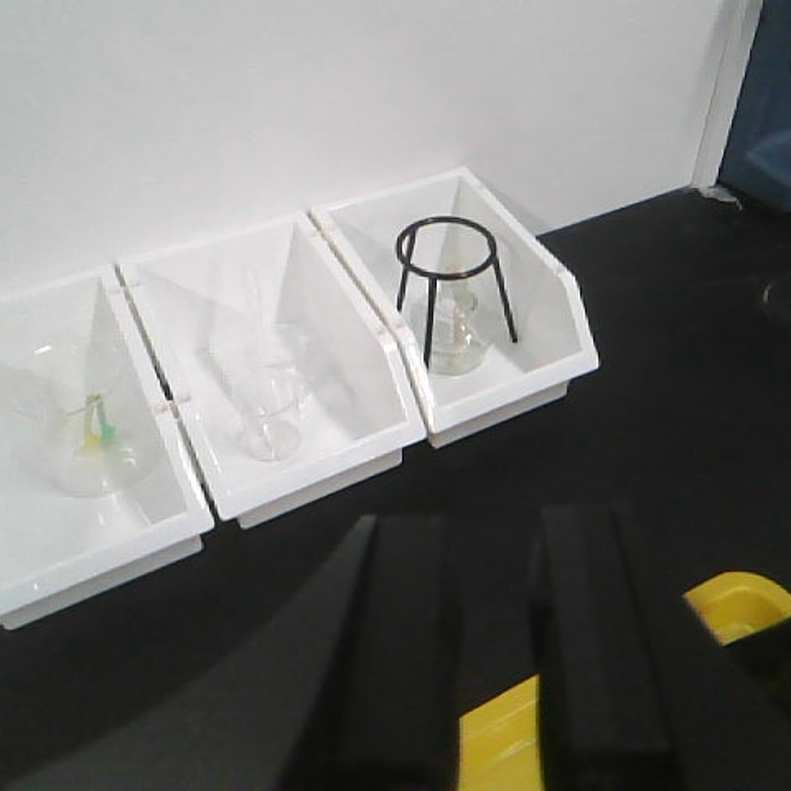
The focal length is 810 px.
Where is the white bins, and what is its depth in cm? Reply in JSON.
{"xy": [294, 355], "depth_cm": 71.9}
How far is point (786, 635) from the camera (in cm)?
40.3
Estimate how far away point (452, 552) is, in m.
0.595
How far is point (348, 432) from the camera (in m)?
0.661
